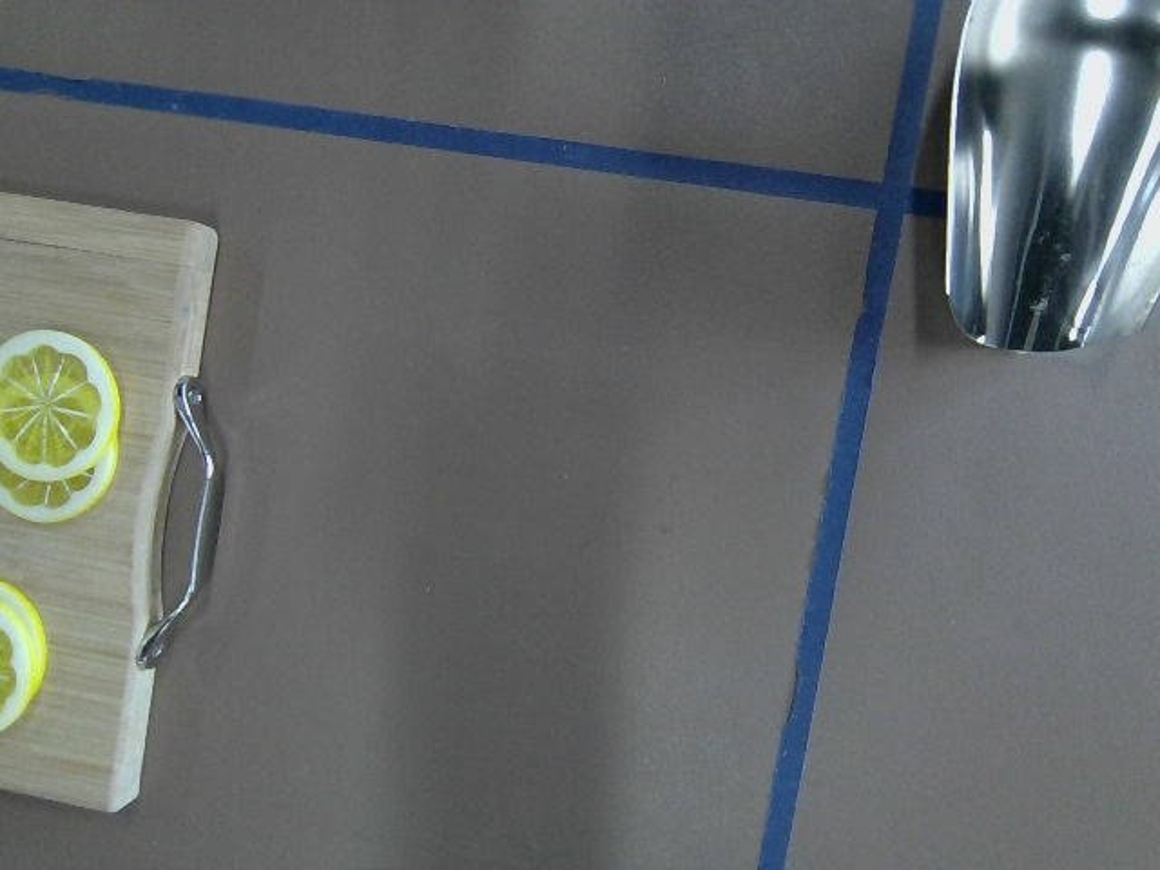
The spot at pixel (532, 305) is 0.0 in above the tabletop.
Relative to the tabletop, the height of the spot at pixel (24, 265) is 0.6 in.
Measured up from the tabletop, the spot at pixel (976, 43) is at 0.9 in.
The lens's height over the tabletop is 12.9 in.
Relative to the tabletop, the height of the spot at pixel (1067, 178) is 0.8 in.
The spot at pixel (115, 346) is 0.7 in above the tabletop.
